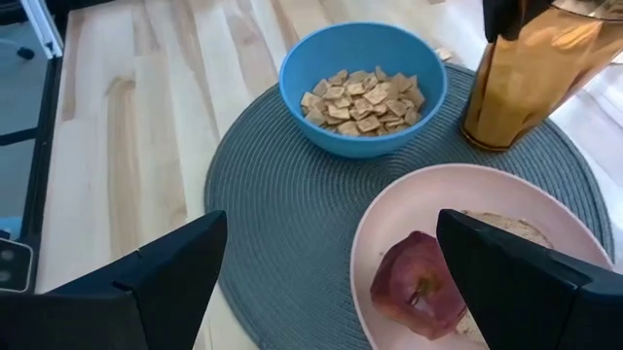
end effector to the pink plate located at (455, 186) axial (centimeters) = 17.0
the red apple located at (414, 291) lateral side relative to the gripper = right
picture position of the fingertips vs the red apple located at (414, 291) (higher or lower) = higher
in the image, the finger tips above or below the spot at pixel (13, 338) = above
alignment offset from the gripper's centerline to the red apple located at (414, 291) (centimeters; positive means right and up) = (5.1, -7.7)
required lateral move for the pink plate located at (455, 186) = right
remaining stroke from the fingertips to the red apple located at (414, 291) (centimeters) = 5.7
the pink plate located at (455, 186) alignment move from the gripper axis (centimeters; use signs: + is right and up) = (11.9, -5.6)
